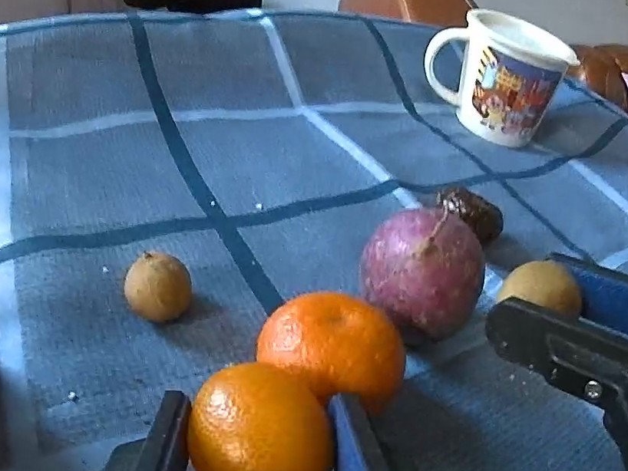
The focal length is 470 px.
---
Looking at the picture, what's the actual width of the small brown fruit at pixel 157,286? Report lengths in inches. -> 1.0
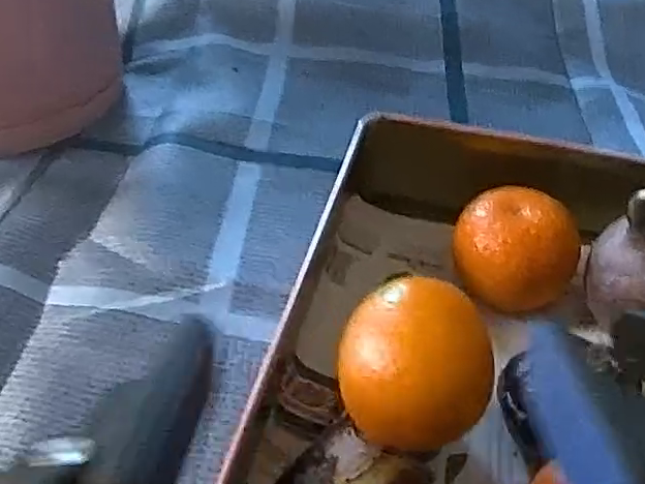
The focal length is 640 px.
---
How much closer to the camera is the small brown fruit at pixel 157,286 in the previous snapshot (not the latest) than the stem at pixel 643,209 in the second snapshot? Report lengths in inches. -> 1.0
